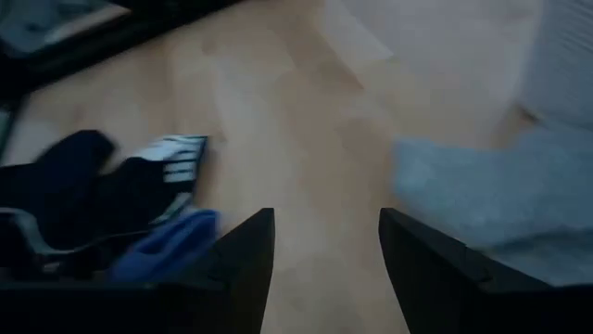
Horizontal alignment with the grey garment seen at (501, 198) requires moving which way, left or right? right
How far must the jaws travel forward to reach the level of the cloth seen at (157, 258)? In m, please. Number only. 0.042
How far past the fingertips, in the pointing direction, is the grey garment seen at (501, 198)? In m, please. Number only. 0.048
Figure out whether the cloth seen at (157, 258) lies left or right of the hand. left
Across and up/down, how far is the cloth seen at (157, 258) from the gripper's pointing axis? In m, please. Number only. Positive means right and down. -0.089, 0.050
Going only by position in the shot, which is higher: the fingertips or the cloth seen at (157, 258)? the fingertips
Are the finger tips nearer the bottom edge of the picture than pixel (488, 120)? yes
